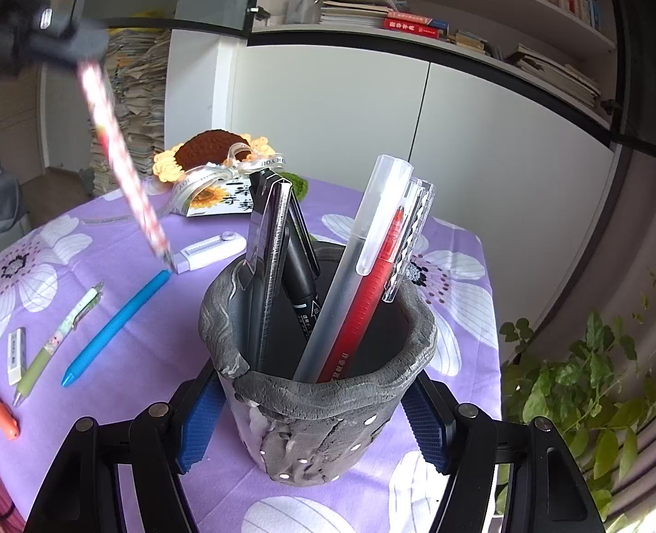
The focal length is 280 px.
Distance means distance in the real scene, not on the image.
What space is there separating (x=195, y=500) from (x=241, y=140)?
476 millimetres

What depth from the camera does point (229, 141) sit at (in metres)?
0.40

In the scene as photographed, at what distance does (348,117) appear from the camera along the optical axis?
0.63m

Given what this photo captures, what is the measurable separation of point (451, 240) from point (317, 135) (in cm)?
46.2

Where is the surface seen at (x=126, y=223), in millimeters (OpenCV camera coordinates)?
(-259, -59, 293)

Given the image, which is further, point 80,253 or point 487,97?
point 487,97

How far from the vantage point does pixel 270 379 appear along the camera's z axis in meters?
0.06

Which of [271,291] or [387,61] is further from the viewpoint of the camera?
[387,61]

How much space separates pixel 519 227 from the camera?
1.933 ft

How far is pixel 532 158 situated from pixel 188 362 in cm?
74.2

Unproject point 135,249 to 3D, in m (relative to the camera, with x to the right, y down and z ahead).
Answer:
(-0.206, -0.021, 0.252)

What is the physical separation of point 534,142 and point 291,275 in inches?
27.33

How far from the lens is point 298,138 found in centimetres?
70.0

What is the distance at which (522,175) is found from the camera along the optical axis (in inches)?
20.85

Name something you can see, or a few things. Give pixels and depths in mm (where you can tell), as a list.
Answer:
- black marker (301, 282): 97 mm
- blue pen (118, 324): 166 mm
- desk (453, 260): 344 mm
- dark flat ruler (269, 260): 87 mm
- white eraser (16, 349)
- green pen (59, 338)

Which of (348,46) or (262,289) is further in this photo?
(348,46)

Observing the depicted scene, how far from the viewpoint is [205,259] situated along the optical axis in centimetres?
24.6

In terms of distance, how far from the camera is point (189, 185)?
0.30 metres
